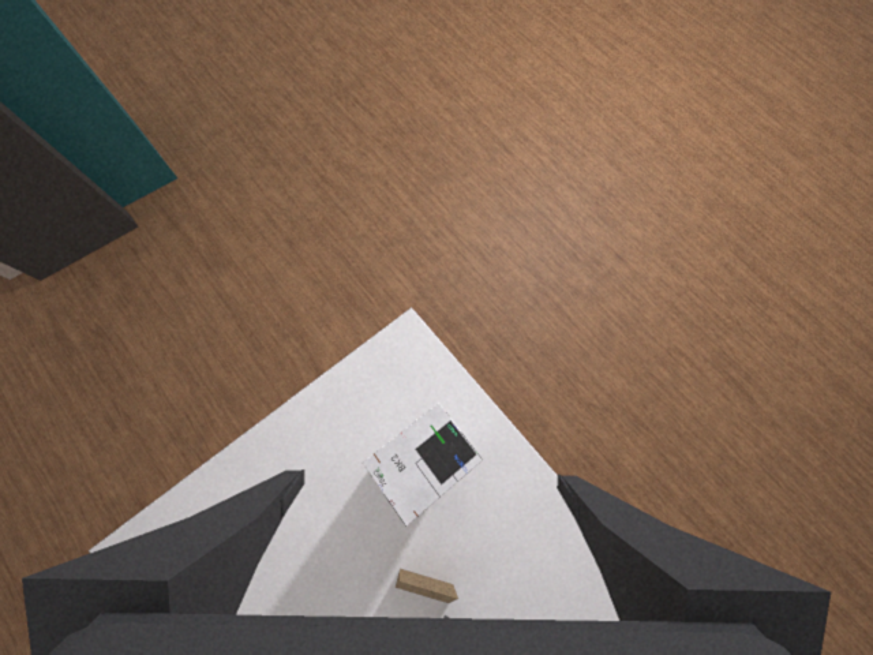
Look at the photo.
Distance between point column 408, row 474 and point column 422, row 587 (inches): 7.4
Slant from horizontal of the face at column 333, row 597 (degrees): 0
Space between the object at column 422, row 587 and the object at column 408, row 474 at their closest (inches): 3.1
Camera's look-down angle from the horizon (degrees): 71
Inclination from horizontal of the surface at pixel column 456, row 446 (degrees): 0
